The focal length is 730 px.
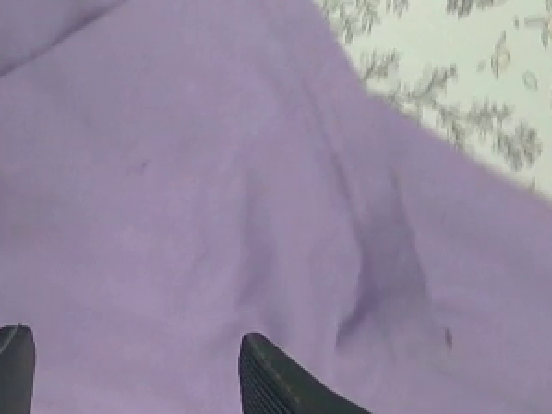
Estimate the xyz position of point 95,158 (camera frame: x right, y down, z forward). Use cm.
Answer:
(-6.2, -1.7, 24.4)

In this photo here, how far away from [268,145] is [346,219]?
4.5 cm

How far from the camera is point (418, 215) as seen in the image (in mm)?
304

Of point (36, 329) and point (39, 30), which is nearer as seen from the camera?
point (39, 30)

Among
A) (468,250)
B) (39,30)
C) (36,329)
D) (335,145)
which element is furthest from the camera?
(468,250)

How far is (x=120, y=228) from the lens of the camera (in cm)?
25.3

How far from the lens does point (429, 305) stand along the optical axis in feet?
1.041

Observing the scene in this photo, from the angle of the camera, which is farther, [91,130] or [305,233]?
[305,233]

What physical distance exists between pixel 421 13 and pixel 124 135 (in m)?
0.119

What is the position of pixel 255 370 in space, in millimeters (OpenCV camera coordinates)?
(-4, 28, 123)

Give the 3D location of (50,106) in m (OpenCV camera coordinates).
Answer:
(-0.074, -0.034, 0.233)

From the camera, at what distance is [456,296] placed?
0.322 meters

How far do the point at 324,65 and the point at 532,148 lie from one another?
10.2 centimetres

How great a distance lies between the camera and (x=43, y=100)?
23.2 centimetres

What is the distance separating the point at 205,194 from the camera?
0.866ft

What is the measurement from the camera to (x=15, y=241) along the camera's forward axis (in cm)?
23.8

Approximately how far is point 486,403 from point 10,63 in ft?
0.834

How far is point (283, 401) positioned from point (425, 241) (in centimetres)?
21.5

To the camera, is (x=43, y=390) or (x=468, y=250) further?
(x=468, y=250)

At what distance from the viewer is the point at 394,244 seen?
302 mm

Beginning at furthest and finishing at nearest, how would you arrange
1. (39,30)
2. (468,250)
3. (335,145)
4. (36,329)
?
(468,250) > (335,145) > (36,329) > (39,30)

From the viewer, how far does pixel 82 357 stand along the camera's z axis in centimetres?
25.7

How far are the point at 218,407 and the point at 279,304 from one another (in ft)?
0.158
